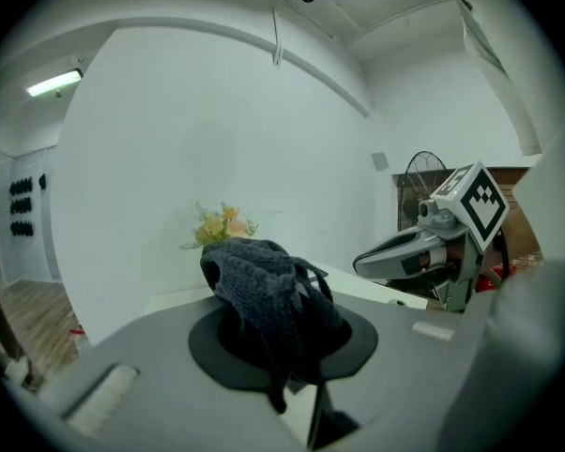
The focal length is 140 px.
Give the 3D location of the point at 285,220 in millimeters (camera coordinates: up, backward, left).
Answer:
(26, -713, -17)

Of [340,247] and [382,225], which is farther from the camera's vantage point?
[382,225]

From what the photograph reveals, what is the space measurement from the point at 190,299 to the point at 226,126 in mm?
702

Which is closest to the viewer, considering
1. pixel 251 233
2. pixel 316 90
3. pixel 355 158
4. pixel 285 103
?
pixel 251 233

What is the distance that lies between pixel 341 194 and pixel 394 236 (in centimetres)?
87.4

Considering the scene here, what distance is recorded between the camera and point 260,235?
0.640 meters

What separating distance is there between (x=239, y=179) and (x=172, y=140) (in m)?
0.314

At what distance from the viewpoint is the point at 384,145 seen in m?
1.280

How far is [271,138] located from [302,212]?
0.422 m

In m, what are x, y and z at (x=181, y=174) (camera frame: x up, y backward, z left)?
(0.187, -0.435, 0.372)

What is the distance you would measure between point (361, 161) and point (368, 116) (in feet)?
2.569

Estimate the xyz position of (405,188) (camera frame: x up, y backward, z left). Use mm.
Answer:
(421, -1307, -1424)

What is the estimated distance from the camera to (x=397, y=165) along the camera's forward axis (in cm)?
123.6

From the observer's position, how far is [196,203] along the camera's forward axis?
0.478 meters

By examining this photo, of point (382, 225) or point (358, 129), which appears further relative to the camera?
point (382, 225)

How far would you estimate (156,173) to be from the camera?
1.251 ft

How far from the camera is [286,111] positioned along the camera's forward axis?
66.4cm

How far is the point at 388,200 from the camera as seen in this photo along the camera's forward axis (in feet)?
4.600

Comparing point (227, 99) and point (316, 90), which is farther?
point (316, 90)

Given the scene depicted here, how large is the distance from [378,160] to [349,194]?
30.34 inches

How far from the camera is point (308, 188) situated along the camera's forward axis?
0.787 metres

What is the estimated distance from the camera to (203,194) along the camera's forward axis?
0.489 metres

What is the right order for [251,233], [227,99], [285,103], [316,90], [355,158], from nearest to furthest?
[251,233]
[227,99]
[285,103]
[316,90]
[355,158]
